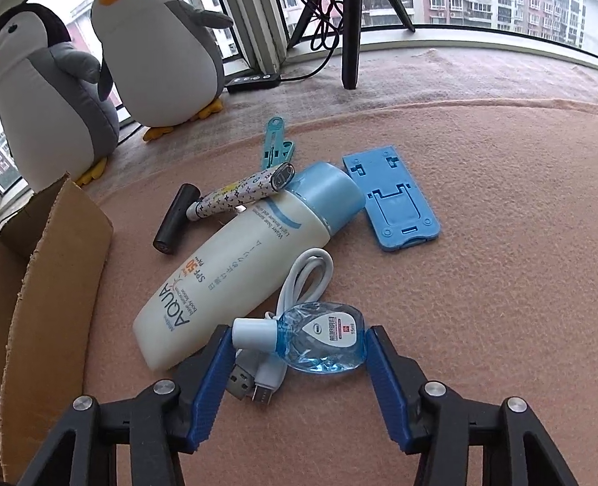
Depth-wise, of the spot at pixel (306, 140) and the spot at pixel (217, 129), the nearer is the spot at pixel (306, 140).
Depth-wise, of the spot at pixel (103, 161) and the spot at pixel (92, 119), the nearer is the spot at pixel (92, 119).
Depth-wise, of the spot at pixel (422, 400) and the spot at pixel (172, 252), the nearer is the spot at pixel (422, 400).
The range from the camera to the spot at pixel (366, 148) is 204 mm.
